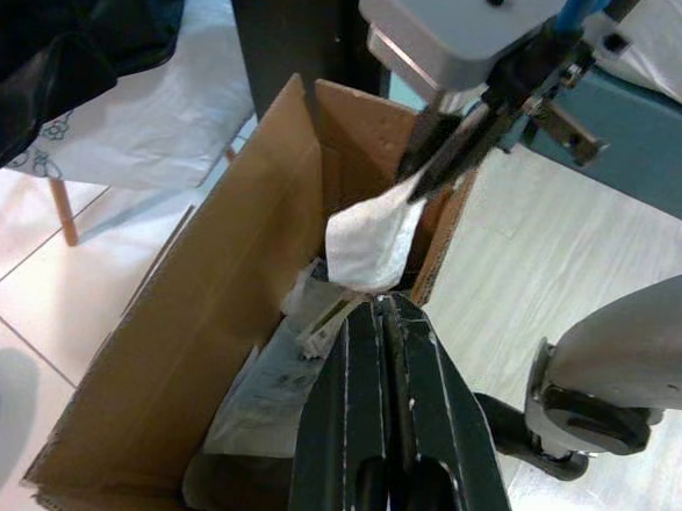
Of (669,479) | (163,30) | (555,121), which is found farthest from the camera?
(669,479)

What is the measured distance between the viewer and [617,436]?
1.127 feet

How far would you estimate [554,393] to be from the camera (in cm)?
38.2

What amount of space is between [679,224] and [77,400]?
1.016m

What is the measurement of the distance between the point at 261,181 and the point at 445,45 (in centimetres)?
36.6

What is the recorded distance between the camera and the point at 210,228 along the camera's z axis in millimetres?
418

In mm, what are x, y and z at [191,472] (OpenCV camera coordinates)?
(-173, 249, 542)

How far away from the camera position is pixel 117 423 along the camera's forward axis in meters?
0.370

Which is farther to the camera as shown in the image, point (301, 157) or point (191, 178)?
point (191, 178)

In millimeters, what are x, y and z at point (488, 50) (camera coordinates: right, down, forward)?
(38, -54, 124)

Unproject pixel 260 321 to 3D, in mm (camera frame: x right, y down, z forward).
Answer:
(-103, 84, 608)

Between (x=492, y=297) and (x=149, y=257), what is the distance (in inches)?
23.82

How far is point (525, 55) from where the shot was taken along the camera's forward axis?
13.2cm

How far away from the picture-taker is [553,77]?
14.3 cm

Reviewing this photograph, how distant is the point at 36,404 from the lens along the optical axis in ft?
2.390

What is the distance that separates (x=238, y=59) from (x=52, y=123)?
0.236 metres

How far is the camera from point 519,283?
81.5cm

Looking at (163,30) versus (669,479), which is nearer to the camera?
(163,30)

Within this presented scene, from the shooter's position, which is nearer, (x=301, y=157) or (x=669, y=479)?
(x=301, y=157)

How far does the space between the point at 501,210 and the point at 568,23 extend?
32.01 inches

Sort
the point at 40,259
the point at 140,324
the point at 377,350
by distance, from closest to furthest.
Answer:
the point at 377,350
the point at 140,324
the point at 40,259

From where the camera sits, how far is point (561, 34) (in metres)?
0.128
